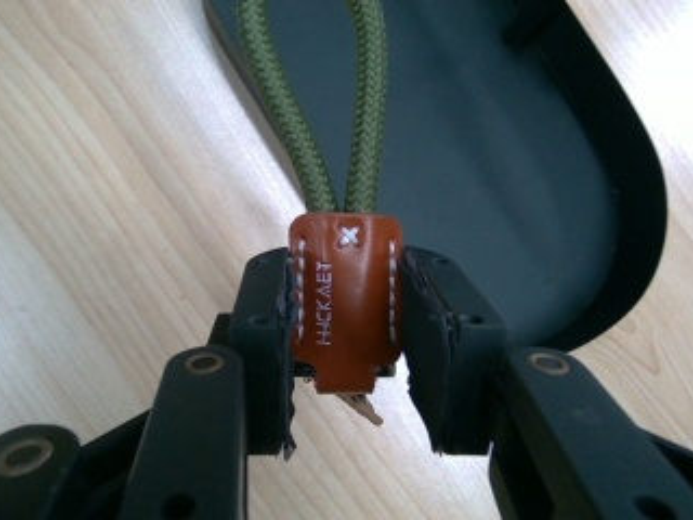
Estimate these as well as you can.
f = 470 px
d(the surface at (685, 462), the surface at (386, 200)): 19 cm
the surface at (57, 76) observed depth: 22 cm
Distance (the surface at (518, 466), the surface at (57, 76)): 25 cm
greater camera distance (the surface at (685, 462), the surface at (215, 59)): the surface at (215, 59)
